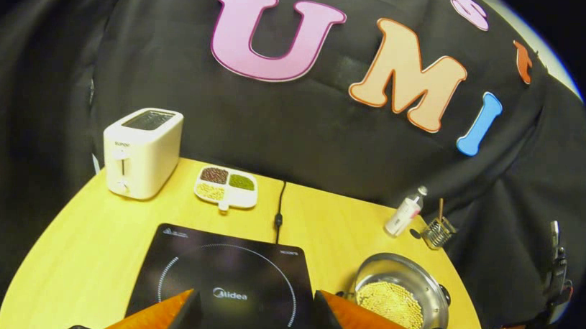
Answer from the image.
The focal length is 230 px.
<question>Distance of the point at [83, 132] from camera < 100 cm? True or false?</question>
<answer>True</answer>
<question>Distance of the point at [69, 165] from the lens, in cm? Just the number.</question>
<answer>49.5</answer>
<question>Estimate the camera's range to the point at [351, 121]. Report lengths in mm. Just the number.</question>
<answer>620</answer>
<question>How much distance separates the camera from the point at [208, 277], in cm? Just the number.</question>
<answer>27.0</answer>
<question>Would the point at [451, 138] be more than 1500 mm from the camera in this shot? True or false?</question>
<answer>False</answer>
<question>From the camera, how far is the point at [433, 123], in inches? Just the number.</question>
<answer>24.1</answer>
